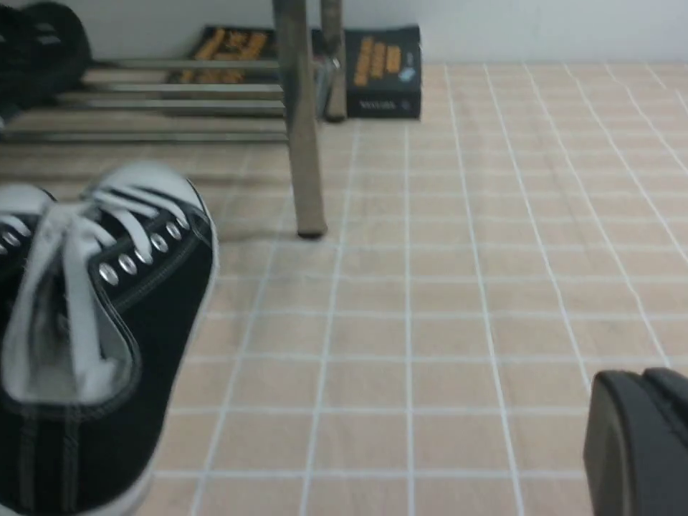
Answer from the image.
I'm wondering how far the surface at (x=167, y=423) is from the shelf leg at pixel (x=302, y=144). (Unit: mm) 200
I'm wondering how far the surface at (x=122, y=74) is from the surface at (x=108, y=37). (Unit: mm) 185
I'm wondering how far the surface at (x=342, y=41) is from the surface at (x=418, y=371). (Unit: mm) 385
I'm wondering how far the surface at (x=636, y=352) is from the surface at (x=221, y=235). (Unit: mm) 299
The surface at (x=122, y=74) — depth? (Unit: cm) 70.0
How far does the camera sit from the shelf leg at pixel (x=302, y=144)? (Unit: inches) 17.3
